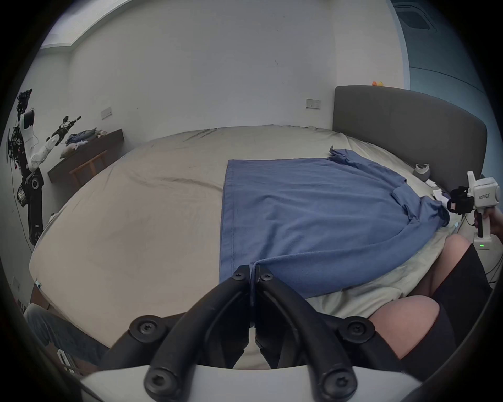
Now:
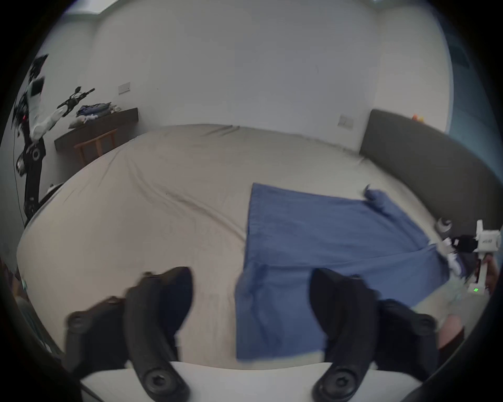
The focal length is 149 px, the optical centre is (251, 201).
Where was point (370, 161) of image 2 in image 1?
[343, 134]
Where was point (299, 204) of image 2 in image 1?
[267, 166]
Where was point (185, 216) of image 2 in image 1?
[178, 187]
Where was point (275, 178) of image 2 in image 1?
[247, 155]
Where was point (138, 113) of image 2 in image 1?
[123, 133]
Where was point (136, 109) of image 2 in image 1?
[120, 130]
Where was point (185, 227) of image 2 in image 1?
[179, 192]
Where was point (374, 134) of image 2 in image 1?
[341, 109]
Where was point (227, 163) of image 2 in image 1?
[207, 153]
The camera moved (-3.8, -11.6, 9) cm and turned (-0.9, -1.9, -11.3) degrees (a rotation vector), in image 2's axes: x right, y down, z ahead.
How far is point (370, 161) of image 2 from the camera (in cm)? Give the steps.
Same point in image 1: (343, 134)
Lens distortion: too large to triangulate
Estimated depth ≈ 105.7 cm
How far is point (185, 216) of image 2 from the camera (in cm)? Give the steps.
Same point in image 1: (178, 187)
Lens distortion: too large to triangulate
Estimated depth ≈ 29.7 cm
